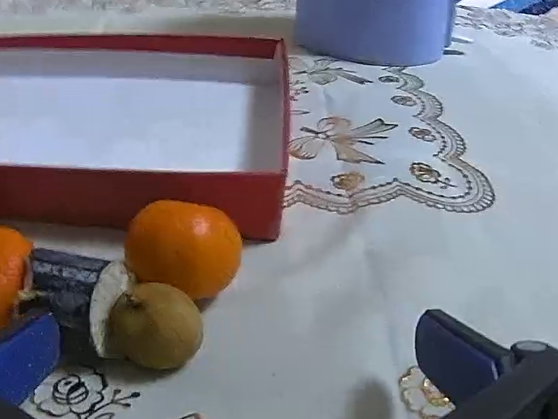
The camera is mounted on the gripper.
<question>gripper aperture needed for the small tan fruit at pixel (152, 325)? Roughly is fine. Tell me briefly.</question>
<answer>Approximately 31 millimeters.</answer>
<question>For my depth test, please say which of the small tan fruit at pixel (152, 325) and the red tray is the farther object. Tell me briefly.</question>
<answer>That's the red tray.</answer>
